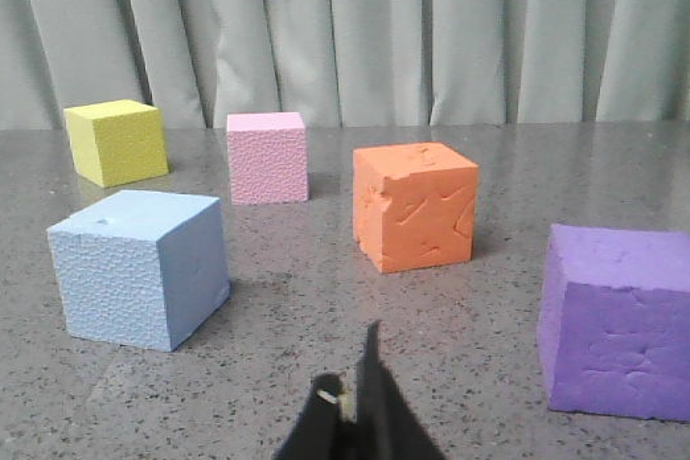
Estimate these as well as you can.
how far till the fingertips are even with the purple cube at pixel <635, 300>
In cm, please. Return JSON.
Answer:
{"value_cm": 12.3}
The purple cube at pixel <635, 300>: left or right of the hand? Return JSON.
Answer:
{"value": "right"}
